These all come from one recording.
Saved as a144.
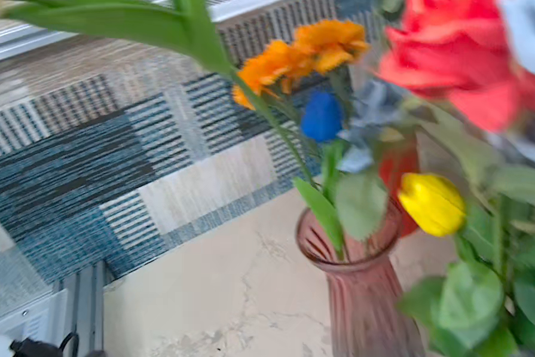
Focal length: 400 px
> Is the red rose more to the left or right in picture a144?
right
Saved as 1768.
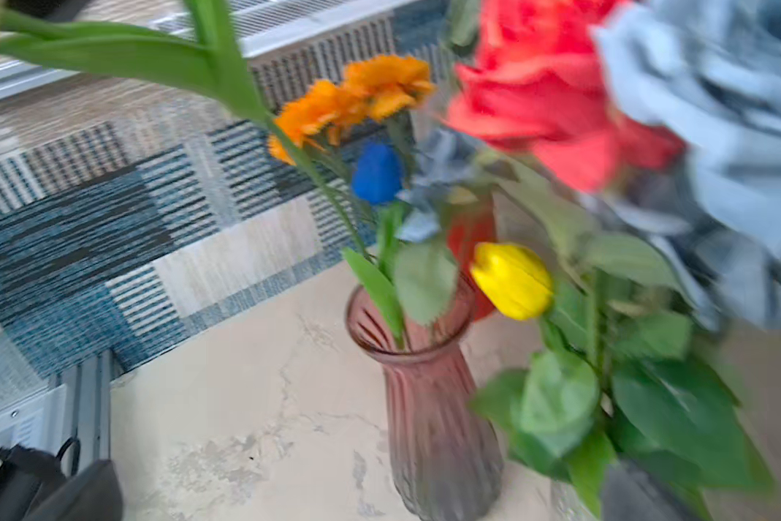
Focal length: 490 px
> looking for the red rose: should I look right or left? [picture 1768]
right
